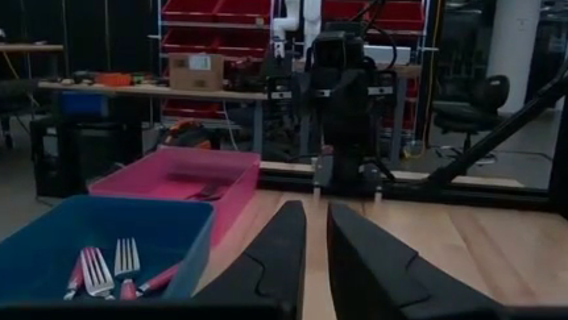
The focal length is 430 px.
1. Which is the more distant of the surface at column 554, row 21 and the surface at column 120, row 261? Format: JSON
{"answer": "surface at column 554, row 21"}
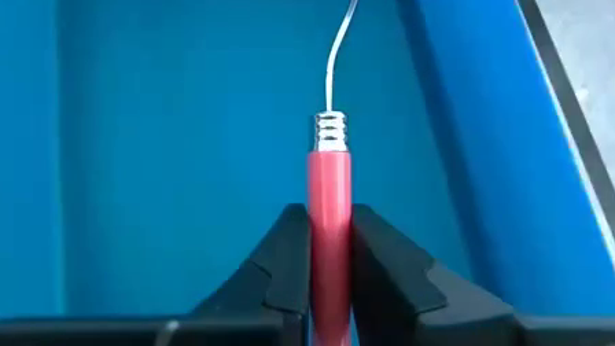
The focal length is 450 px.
2. Which is the more distant of the surface at column 411, row 309 and the surface at column 611, row 39? Format: JSON
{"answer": "surface at column 611, row 39"}
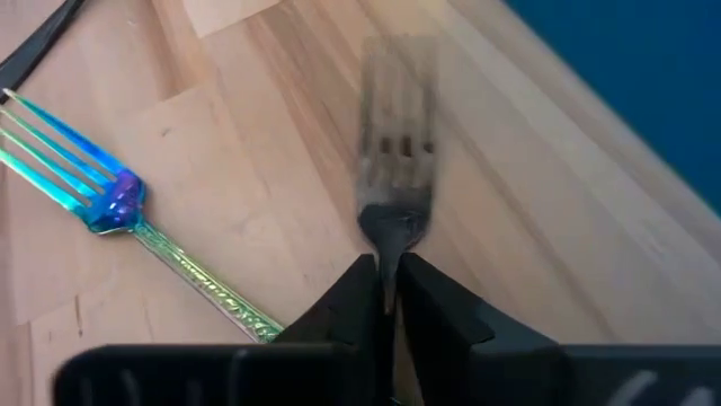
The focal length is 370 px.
3. Which is the more distant of the surface at column 460, row 153 and the surface at column 130, row 45? Format: JSON
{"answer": "surface at column 130, row 45"}
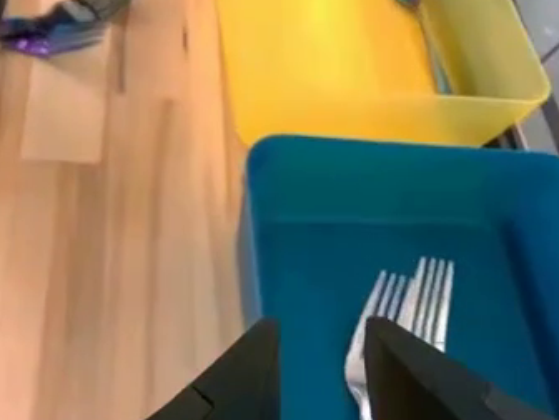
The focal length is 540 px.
4. Which is the more distant of the surface at column 67, row 230 and the surface at column 137, row 107? Format: JSON
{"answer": "surface at column 137, row 107"}
